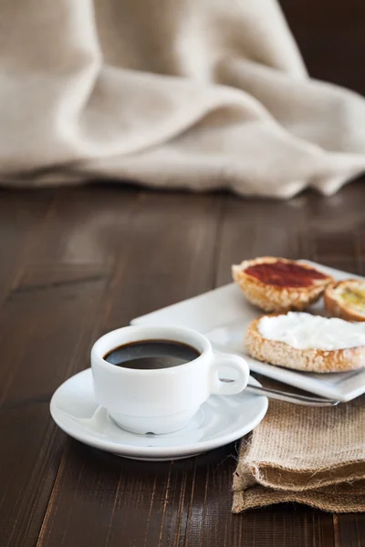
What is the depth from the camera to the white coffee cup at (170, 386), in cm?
88.2
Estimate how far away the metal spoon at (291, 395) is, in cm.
92.8
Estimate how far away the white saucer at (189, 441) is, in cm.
89.6
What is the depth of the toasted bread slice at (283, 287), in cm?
109.3
